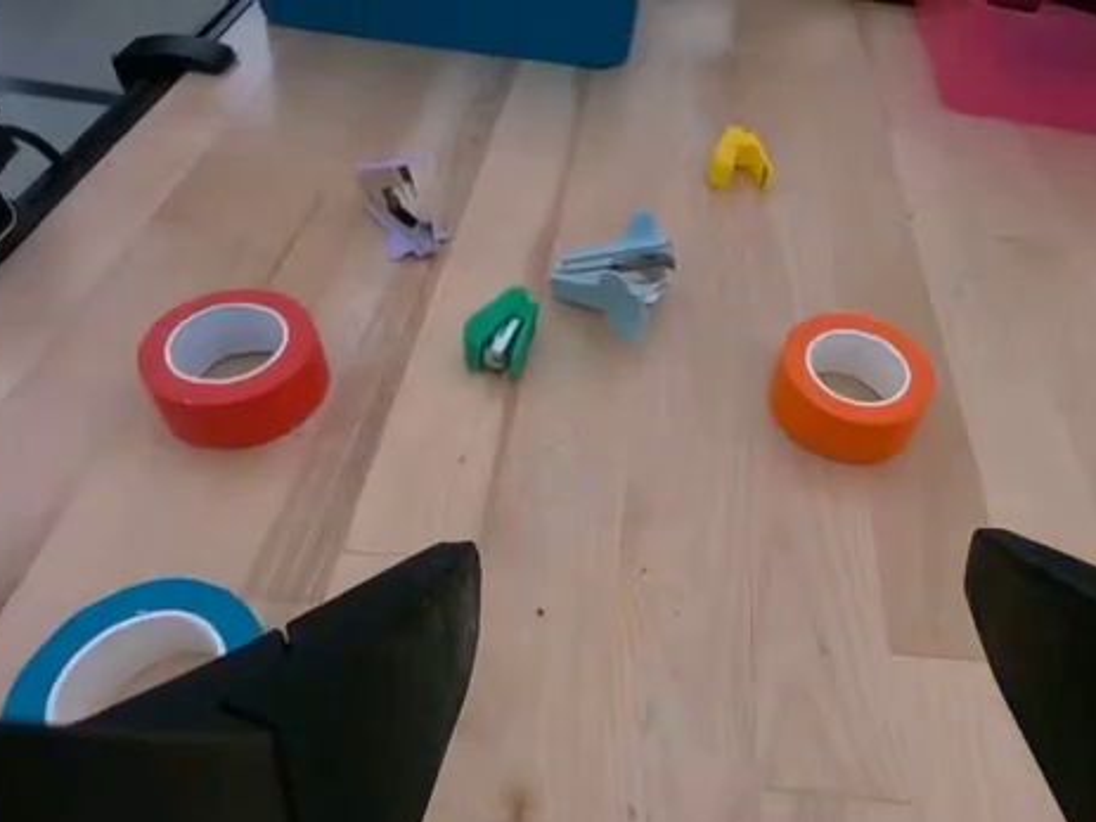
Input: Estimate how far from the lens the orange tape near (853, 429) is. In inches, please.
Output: 11.4 inches
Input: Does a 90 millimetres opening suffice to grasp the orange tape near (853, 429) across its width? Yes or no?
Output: yes
